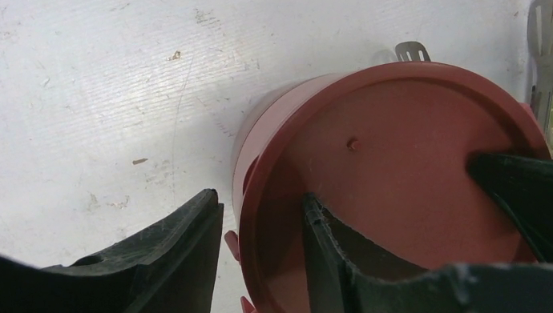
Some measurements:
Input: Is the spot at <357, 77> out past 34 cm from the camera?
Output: no
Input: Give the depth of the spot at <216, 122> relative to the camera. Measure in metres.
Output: Roughly 0.296 m from the viewpoint.
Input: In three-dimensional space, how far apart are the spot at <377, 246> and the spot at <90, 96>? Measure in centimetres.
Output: Estimated: 26.7 cm.
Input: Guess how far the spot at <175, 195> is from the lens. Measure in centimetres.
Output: It's 30.1 cm away.
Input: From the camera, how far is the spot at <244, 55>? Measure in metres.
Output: It's 0.289 m away.
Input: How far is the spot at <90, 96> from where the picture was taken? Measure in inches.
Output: Maybe 10.8 in.
